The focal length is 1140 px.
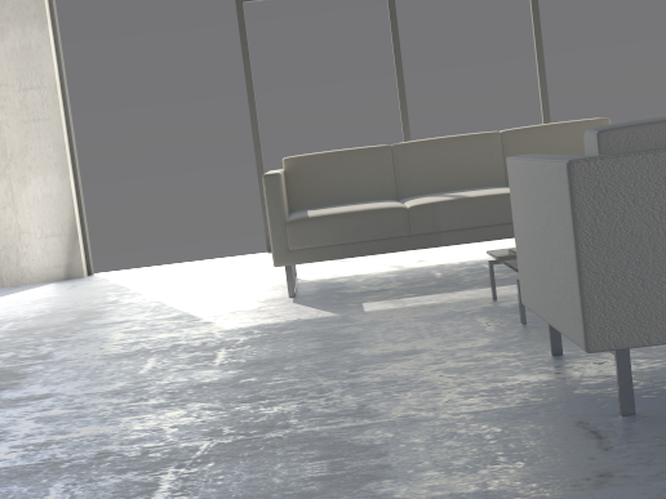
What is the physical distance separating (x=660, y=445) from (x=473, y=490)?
43 cm

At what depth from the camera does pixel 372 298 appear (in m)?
5.04

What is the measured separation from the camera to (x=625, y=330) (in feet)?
8.49

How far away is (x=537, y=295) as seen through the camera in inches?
122

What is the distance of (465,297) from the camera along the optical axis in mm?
4742

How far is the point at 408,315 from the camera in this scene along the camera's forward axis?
4.45 m

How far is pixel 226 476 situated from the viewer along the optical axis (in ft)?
8.23

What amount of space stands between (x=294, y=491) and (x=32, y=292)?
5.18 m

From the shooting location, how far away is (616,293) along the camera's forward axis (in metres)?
2.58

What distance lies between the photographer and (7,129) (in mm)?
7650

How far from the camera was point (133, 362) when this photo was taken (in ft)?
13.5

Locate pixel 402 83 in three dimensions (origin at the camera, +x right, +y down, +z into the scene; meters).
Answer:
(0.47, -1.13, 7.83)

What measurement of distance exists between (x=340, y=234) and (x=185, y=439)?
2559mm

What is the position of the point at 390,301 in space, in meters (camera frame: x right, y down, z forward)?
(0.24, 0.22, 4.89)

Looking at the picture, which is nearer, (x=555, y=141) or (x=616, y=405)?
(x=616, y=405)

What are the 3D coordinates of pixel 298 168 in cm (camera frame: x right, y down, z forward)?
(-18, -42, 593)

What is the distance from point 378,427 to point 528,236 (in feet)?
2.36

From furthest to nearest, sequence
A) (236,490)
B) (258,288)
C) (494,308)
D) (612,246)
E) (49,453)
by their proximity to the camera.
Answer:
(258,288) > (494,308) > (49,453) > (612,246) > (236,490)

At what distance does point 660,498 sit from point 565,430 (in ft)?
1.70

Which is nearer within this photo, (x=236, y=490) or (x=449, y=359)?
(x=236, y=490)

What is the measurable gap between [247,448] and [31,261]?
5.35 m

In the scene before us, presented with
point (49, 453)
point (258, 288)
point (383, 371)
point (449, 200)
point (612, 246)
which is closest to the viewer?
point (612, 246)

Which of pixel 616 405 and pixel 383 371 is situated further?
pixel 383 371
